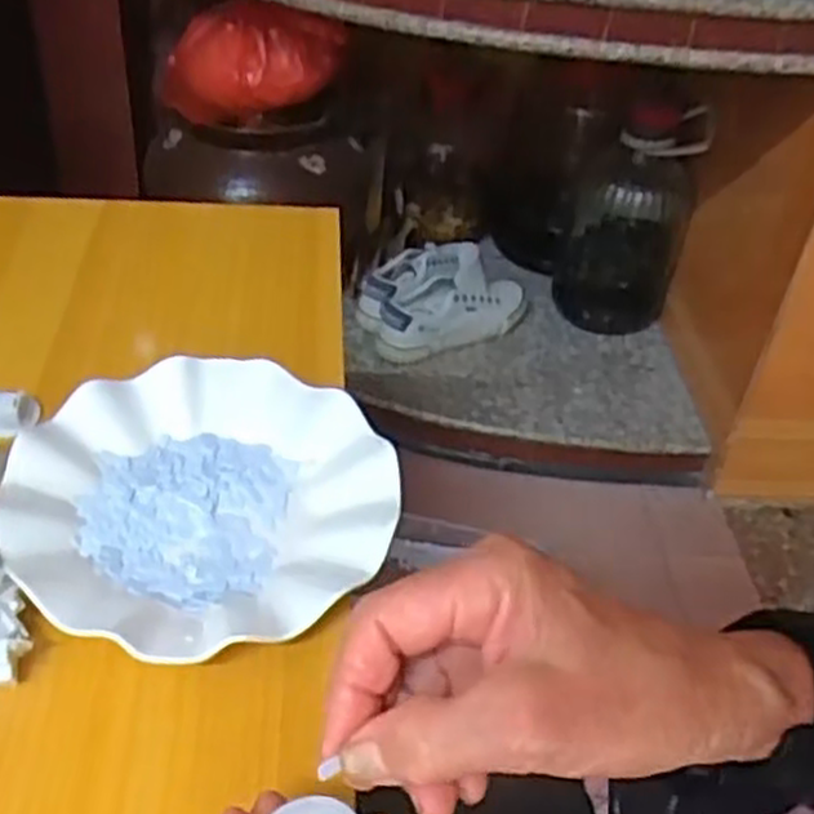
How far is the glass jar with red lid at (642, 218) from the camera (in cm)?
131.4
